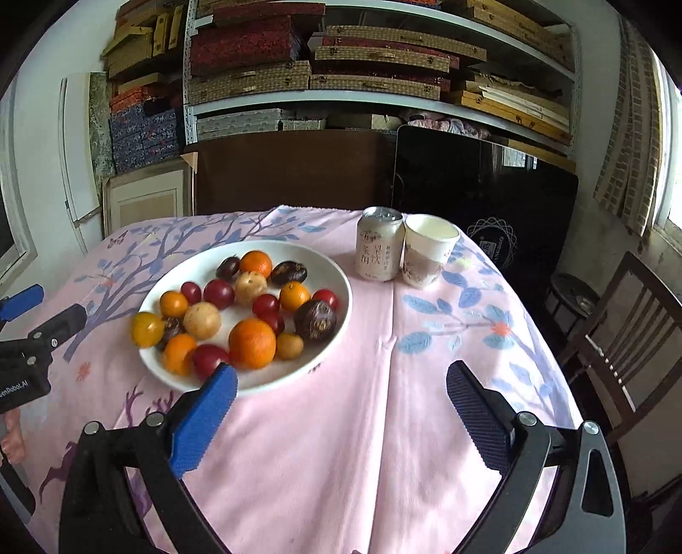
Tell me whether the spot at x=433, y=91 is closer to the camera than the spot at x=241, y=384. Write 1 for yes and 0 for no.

0

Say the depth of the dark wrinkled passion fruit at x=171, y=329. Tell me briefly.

About 23.6 centimeters.

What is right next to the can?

a paper cup

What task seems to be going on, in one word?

grasping

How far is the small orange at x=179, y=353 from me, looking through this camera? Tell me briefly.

The camera is 20.7 centimeters from the small orange at x=179, y=353.

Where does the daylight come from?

a window on the right

